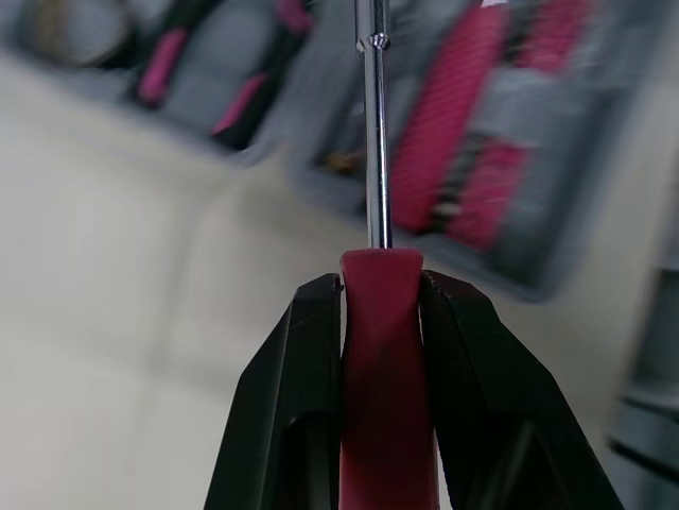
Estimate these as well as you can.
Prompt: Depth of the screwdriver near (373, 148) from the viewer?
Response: 10.2 cm

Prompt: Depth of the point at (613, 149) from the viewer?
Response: 17.1 cm

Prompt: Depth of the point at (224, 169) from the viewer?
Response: 17.3 cm

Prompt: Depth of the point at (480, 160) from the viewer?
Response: 17.0 cm

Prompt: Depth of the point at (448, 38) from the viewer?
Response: 17.4 cm

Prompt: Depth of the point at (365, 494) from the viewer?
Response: 7.4 cm

